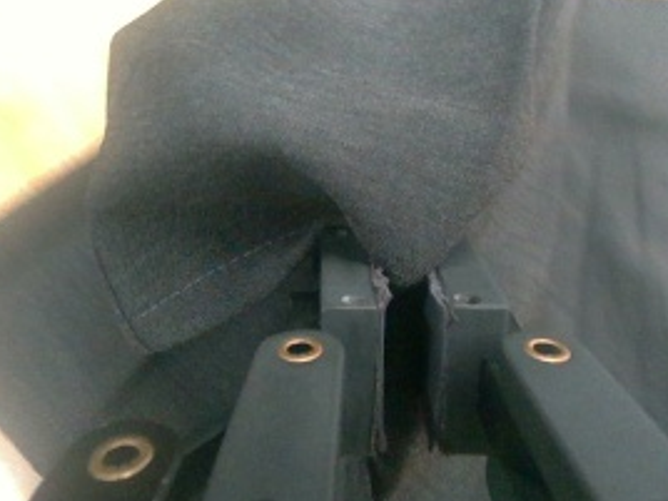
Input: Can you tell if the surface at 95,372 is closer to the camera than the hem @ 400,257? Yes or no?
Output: no
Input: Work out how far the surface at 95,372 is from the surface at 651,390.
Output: 21.4 cm or so.
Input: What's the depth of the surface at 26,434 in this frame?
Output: 19.0 cm from the camera.
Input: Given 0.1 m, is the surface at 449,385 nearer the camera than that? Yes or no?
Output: yes
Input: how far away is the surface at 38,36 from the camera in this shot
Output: The camera is 31.4 cm from the surface at 38,36.
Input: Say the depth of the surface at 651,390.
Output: 21.8 cm.
